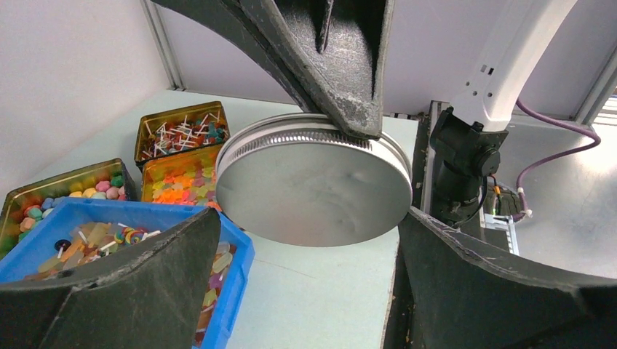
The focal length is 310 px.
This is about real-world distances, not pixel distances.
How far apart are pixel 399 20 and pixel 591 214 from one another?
48.5cm

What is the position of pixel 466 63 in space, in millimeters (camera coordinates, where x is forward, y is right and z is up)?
(666, 333, 240)

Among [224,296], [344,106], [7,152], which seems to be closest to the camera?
[344,106]

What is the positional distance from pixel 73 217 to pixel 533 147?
2.512 ft

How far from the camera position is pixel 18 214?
50.3 centimetres

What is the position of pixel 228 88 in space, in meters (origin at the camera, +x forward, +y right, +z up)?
(0.905, -0.238, 0.252)

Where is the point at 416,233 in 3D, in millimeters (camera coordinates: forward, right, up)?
(120, 41, -23)

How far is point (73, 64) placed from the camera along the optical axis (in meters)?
0.651

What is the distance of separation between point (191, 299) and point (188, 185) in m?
0.475

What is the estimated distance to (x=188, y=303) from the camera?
4.40 inches

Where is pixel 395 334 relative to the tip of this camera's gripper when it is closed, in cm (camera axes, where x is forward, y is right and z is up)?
(21.2, 10.1, -16.7)

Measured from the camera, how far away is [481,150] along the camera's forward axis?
401mm

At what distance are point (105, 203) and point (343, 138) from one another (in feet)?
1.280

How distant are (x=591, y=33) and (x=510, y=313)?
0.750 meters

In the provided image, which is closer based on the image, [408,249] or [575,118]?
[408,249]

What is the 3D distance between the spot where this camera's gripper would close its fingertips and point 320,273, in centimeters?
29.6

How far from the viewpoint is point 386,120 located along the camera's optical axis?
0.697 m

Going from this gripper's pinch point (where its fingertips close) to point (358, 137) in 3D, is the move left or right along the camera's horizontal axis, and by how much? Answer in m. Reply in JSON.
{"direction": "right", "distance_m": 0.018}

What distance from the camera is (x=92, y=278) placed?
0.067 m

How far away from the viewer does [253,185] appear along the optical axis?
4.80 inches

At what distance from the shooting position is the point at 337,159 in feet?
0.362

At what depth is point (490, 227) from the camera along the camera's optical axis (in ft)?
1.506

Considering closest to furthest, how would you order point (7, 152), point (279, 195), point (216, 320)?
point (279, 195)
point (216, 320)
point (7, 152)

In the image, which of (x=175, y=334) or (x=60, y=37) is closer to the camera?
(x=175, y=334)

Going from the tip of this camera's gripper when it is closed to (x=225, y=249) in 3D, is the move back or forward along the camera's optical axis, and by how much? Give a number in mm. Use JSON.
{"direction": "forward", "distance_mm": 239}

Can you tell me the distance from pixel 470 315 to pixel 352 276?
0.351 metres

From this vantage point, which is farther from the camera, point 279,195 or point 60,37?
point 60,37
